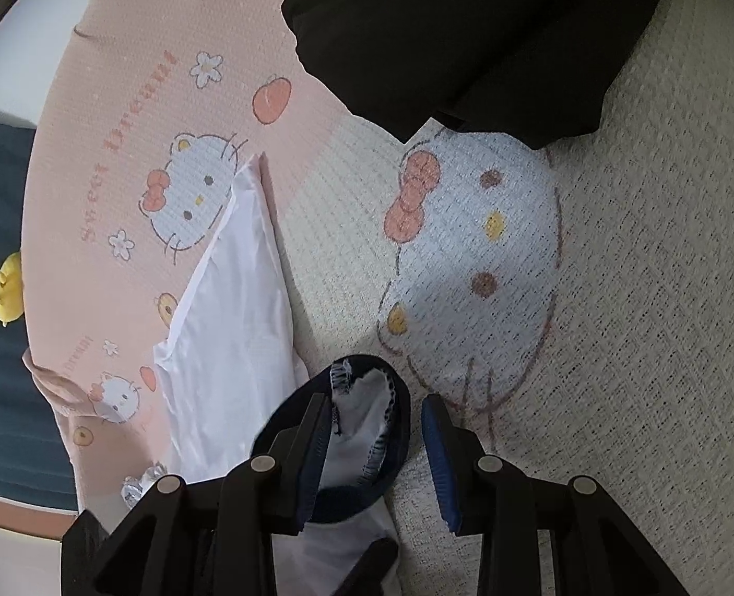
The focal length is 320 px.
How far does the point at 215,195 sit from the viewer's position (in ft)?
1.269

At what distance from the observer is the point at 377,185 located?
0.578 ft

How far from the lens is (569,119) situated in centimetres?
8.5

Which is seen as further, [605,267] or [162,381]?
[162,381]

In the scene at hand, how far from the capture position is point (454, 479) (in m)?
0.066

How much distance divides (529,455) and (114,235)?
580 millimetres

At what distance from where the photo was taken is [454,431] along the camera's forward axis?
8.4cm

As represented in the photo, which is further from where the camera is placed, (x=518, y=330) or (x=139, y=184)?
(x=139, y=184)

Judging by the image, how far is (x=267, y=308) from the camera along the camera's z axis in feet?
0.685

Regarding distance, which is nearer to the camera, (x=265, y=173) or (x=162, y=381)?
(x=265, y=173)

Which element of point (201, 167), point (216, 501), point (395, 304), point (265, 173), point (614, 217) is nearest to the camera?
point (216, 501)

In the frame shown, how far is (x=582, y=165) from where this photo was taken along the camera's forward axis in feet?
0.302

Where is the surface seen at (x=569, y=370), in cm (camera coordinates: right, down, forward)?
(6.4, 2.2, 8.5)

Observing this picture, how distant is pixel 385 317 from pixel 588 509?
0.380ft

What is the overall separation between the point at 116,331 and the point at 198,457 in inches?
15.72

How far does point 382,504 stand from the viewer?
0.386ft

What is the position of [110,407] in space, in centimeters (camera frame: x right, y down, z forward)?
(-68.1, 27.4, 61.4)

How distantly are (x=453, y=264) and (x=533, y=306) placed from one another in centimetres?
3.9

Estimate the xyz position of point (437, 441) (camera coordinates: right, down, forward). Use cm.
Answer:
(2.0, 4.0, 8.4)

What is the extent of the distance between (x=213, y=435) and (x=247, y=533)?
0.878 ft

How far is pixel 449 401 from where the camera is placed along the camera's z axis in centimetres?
11.5

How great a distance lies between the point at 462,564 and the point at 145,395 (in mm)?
776

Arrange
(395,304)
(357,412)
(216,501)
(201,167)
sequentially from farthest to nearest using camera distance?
(201,167) → (395,304) → (357,412) → (216,501)
